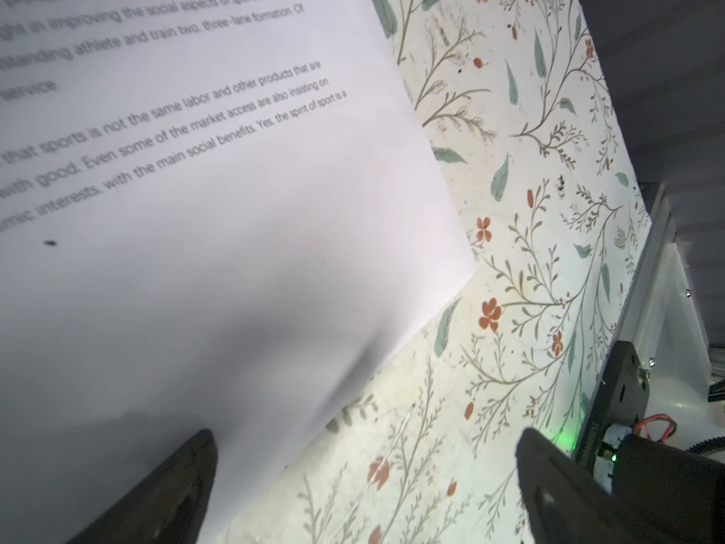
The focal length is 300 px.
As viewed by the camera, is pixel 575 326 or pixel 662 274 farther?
pixel 662 274

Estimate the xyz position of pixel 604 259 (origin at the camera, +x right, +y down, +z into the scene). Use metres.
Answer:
(0.208, -0.010, 0.260)

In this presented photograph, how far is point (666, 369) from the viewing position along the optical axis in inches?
13.14

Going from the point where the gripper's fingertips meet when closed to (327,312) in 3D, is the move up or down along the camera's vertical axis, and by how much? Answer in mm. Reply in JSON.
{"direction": "up", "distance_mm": 36}

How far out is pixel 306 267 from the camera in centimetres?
11.7

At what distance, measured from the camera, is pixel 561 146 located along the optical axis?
0.23 meters

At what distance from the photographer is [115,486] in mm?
85

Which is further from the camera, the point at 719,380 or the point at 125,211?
the point at 719,380

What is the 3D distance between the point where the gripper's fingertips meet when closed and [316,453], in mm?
32

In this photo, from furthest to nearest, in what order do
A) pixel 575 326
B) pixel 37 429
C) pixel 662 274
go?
pixel 662 274 > pixel 575 326 > pixel 37 429

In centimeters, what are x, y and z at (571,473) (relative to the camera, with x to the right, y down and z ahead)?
(5.1, 4.6, 7.3)

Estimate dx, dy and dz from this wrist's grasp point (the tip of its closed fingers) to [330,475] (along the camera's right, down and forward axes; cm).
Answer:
(-1.3, 2.4, 2.6)

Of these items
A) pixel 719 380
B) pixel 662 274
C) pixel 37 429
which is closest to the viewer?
pixel 37 429

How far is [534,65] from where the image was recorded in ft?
0.69

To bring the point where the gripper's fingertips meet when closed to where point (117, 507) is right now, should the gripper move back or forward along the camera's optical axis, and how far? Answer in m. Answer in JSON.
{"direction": "back", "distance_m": 0.029}

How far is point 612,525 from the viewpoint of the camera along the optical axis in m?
0.06

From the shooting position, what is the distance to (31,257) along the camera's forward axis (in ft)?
0.26

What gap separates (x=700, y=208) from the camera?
1.152 ft

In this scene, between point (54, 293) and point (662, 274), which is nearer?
point (54, 293)

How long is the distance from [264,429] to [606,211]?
1.019 feet

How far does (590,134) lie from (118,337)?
333 mm

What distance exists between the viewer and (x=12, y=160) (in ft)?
0.25

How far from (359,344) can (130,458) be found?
7.9cm

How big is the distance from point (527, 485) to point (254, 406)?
88mm

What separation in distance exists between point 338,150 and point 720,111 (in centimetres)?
40.6

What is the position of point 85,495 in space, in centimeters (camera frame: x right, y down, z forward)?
(-7.4, 5.6, 8.2)

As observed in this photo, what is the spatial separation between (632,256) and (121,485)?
39.5 centimetres
